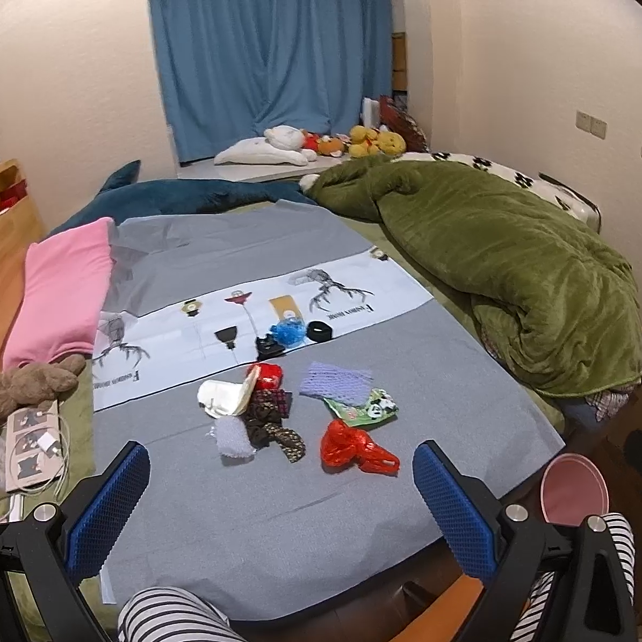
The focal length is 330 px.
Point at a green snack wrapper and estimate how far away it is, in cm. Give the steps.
Position in the image: (362, 410)
Edges: (336, 415), (395, 402)
Span in the image = √((395 - 336)² + (415 - 402)²) = 60 px
True span ≈ 11.6 cm
Distance = focal length · true span / span in the image = 330 · 11.6 / 60 = 63.8 cm
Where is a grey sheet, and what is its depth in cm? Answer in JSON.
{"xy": [229, 527], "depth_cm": 47.3}
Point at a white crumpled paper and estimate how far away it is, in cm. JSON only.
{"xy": [219, 398], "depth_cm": 63.6}
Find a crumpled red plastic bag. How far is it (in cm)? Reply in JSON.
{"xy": [354, 447], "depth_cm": 51.5}
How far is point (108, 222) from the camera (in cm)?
103.3
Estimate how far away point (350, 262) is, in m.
0.993
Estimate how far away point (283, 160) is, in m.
1.483
